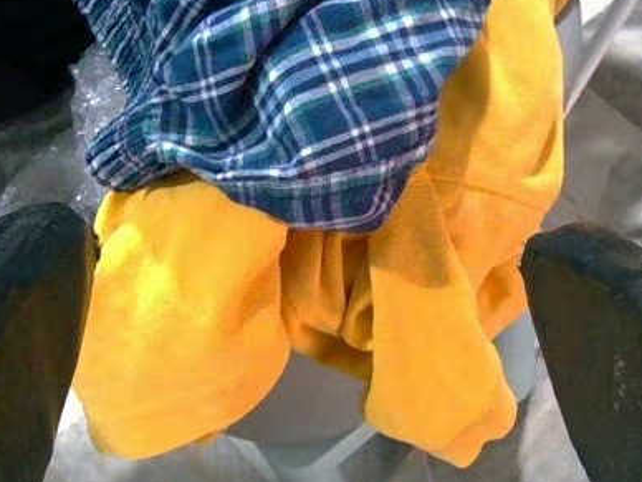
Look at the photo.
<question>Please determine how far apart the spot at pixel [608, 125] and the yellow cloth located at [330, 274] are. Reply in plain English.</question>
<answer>Measured in 3D, the distance from the spot at pixel [608, 125] to the yellow cloth located at [330, 274] is 94.3 cm.</answer>
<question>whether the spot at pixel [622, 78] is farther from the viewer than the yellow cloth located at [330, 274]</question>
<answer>Yes</answer>
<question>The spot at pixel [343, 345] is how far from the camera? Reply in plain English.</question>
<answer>Along the camera's viewing axis, the spot at pixel [343, 345] is 24.8 cm out.</answer>
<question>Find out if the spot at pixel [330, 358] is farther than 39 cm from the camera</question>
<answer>No</answer>
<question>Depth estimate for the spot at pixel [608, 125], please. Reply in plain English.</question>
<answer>The spot at pixel [608, 125] has a depth from the camera of 103.9 cm.</answer>
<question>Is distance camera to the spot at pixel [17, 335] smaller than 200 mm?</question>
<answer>Yes</answer>
